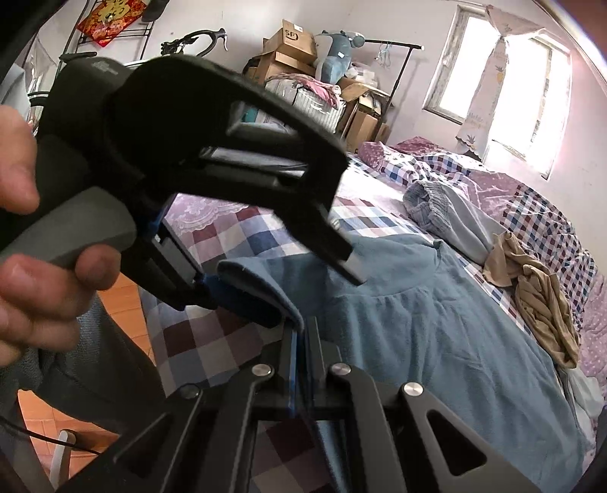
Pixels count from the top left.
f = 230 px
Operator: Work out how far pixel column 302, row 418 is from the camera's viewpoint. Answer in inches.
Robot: 4.5
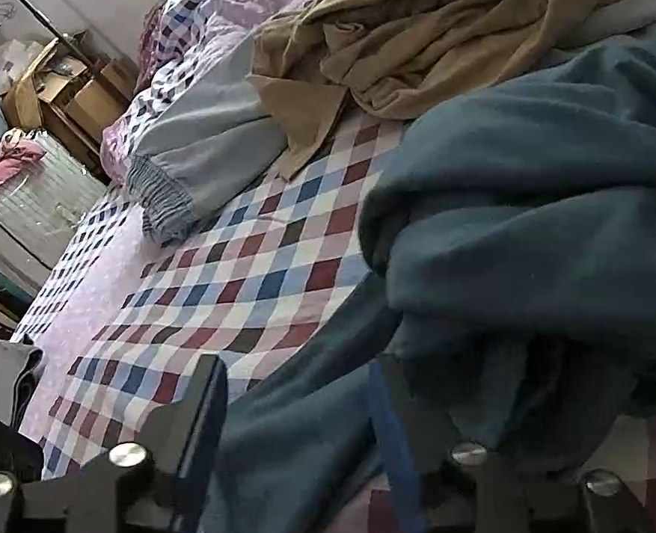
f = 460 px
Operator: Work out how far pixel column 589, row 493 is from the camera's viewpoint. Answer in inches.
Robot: 2.7
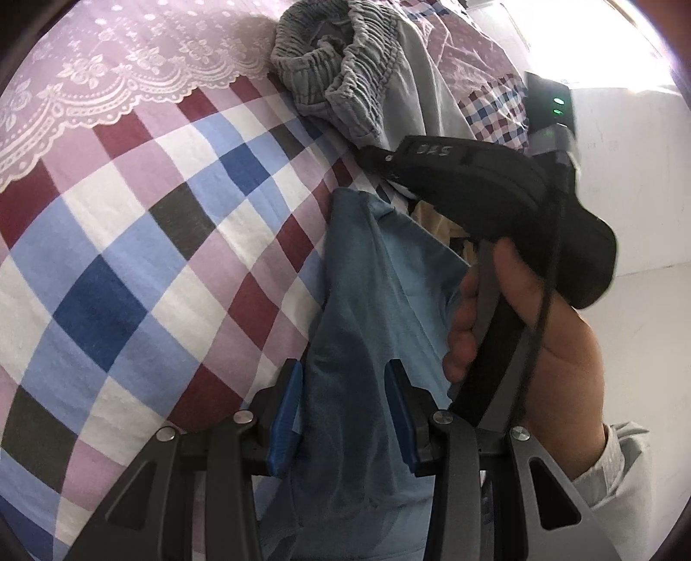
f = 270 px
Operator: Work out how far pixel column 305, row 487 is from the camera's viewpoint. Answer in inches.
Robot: 3.8
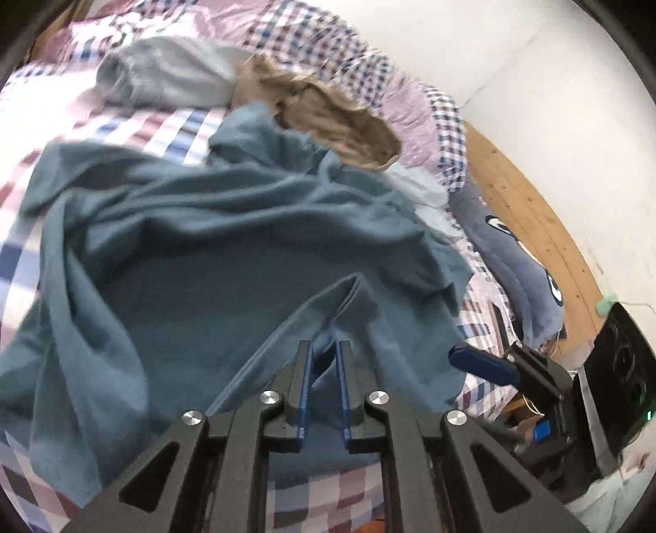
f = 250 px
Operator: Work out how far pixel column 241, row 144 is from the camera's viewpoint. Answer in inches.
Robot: 8.5
